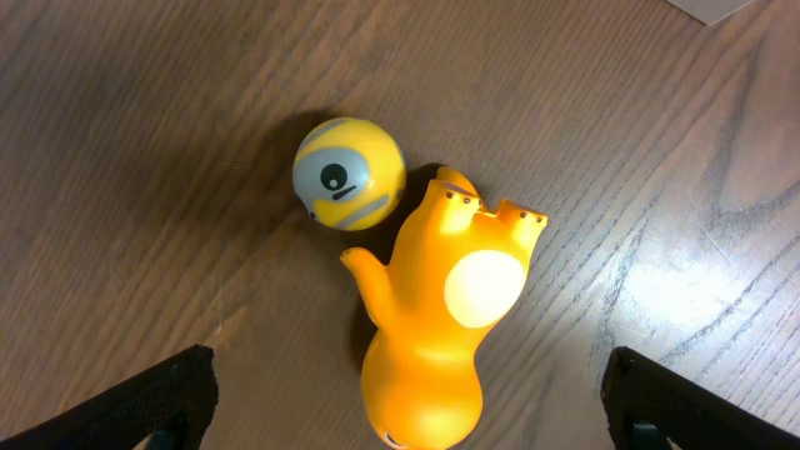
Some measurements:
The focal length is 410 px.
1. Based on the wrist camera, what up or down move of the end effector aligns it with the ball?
Up by 1.1 cm
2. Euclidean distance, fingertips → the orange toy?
8.5 cm
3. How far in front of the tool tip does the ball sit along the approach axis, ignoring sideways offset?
11.0 cm
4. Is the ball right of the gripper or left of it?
Left
